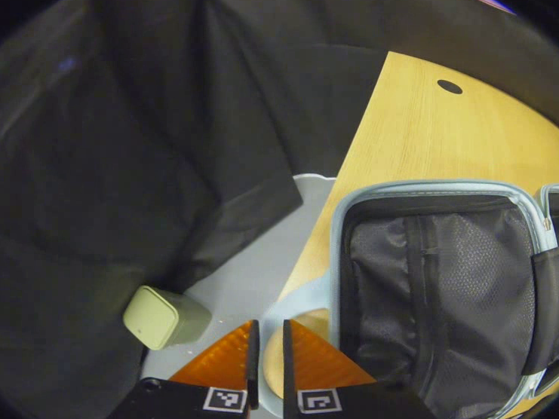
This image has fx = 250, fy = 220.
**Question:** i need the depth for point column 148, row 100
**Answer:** 34.4 cm

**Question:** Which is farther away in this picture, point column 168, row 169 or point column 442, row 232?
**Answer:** point column 168, row 169

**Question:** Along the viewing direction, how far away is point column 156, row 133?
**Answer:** 40.3 cm

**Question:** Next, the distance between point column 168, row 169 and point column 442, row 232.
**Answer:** 50.3 cm

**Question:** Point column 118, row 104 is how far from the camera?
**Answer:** 28.2 cm

